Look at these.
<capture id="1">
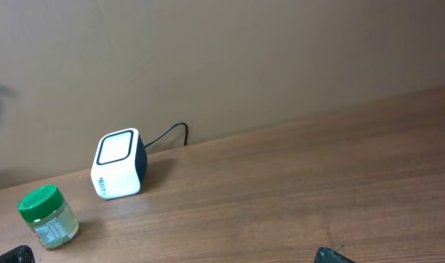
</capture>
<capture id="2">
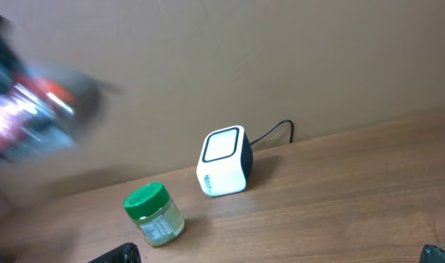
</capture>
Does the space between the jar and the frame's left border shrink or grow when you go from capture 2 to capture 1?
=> Shrink
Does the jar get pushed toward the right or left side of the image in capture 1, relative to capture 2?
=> Left
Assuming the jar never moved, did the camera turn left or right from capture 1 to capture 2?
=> Left
